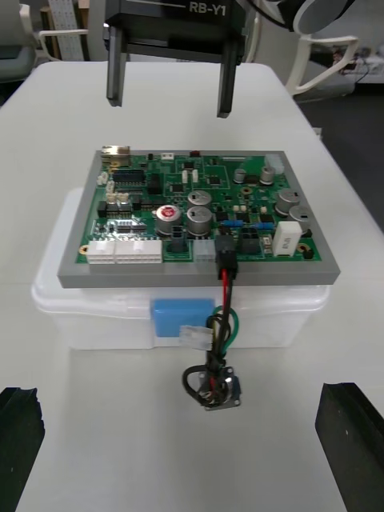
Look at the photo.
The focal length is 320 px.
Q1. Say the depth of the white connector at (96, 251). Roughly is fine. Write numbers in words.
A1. twenty-one centimetres

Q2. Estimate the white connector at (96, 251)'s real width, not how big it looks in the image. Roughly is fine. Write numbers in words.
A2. two centimetres

